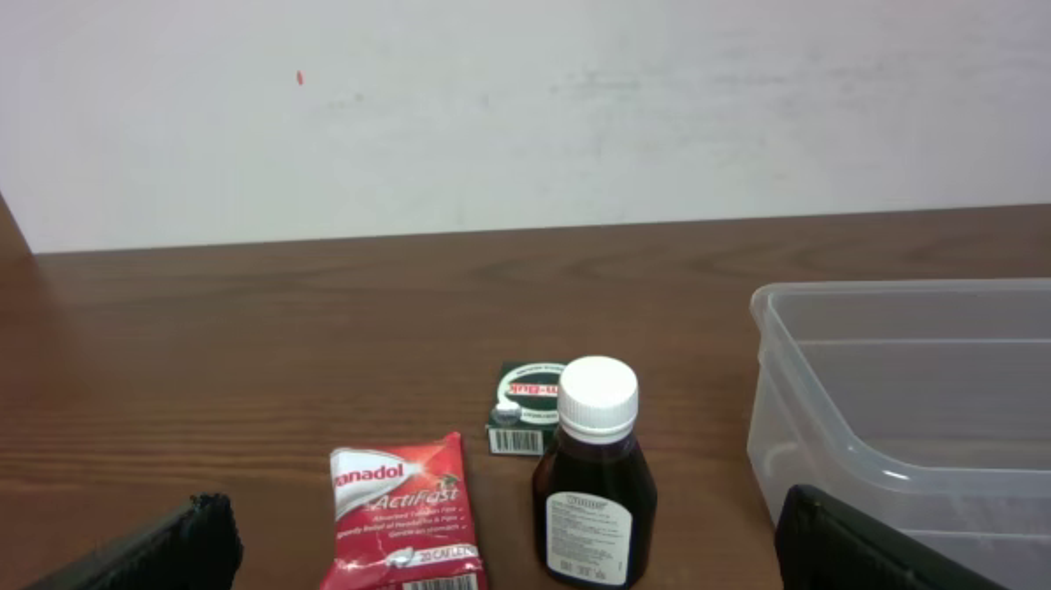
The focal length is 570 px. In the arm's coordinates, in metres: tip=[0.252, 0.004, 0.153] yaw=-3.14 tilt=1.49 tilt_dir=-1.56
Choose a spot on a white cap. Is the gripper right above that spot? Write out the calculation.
White cap: pixel (598, 397)
Spot straight below the gripper: below the image
Gap right in the image ≈ 0.036 m
Gap up in the image ≈ 0.098 m
Image right, in the arm's axes = (cos(yaw), sin(yaw)) = (cos(-3.14), sin(-3.14)) = (-1.000, -0.002)
Image up, in the arm's axes = (-sin(yaw), cos(yaw)) = (0.002, -1.000)
Move = gap right * image right + gap up * image up = 0.036 * (-1.000, -0.002) + 0.098 * (0.002, -1.000) = (-0.036, -0.098) m
Goal = tip + move = (0.252, 0.004) + (-0.036, -0.098) = (0.216, -0.094) m
Distance to move = sqrt((-0.036)^2 + (-0.098)^2) = 0.104 m
Lined up (within 0.02 m)? 0.104 >= 0.02, so no
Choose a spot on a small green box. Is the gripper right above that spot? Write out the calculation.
Small green box: pixel (531, 404)
Spot straight below the gripper: below the image
Gap right in the image ≈ 0.016 m
Gap up in the image ≈ 0.193 m
Image right, in the arm's axes = (cos(yaw), sin(yaw)) = (cos(-3.14), sin(-3.14)) = (-1.000, -0.002)
Image up, in the arm's axes = (-sin(yaw), cos(yaw)) = (0.002, -1.000)
Move = gap right * image right + gap up * image up = 0.016 * (-1.000, -0.002) + 0.193 * (0.002, -1.000) = (-0.016, -0.193) m
Goal = tip + move = (0.252, 0.004) + (-0.016, -0.193) = (0.236, -0.189) m
Distance to move = sqrt((-0.016)^2 + (-0.193)^2) = 0.194 m
Lined up (within 0.02 m)? 0.194 >= 0.02, so no
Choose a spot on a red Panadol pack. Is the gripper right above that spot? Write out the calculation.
Red Panadol pack: pixel (401, 525)
Spot straight below the gripper: below the image
Gap right in the image ≈ -0.046 m
Gap up in the image ≈ 0.102 m
Image right, in the arm's axes = (cos(yaw), sin(yaw)) = (cos(-3.14), sin(-3.14)) = (-1.000, -0.002)
Image up, in the arm's axes = (-sin(yaw), cos(yaw)) = (0.002, -1.000)
Move = gap right * image right + gap up * image up = -0.046 * (-1.000, -0.002) + 0.102 * (0.002, -1.000) = (0.046, -0.102) m
Goal = tip + move = (0.252, 0.004) + (0.046, -0.102) = (0.298, -0.098) m
Distance to move = sqrt(0.046^2 + (-0.102)^2) = 0.112 m
Lined up (within 0.02 m)? 0.112 >= 0.02, so no
